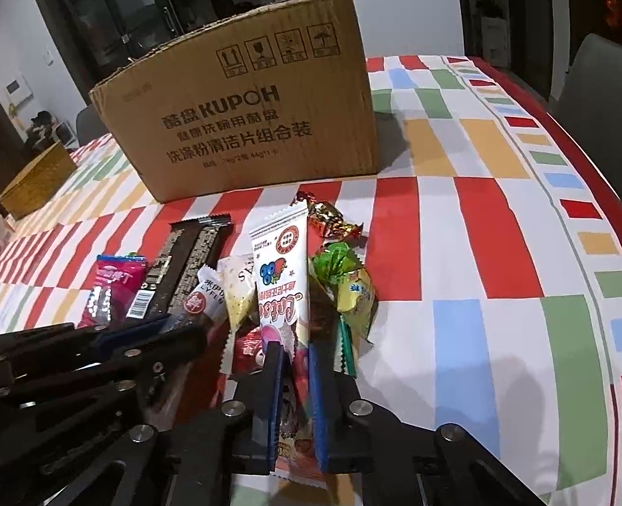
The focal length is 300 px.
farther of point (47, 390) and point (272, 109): point (272, 109)
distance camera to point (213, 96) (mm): 201
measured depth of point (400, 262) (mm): 186
